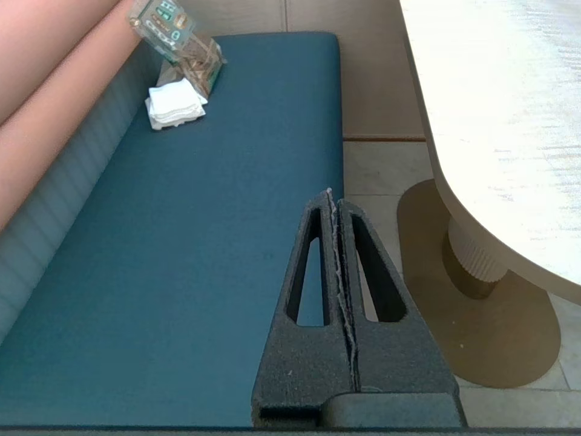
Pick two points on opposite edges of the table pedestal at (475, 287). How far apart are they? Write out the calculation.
Real size ≈ 77.1 cm
Edge pixels: (419, 183), (527, 383)
Apparent size = √((527 - 419)² + (383 - 183)²) = 227 px
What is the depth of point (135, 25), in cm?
96.0
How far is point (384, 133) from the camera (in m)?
1.808
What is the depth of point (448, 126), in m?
0.431
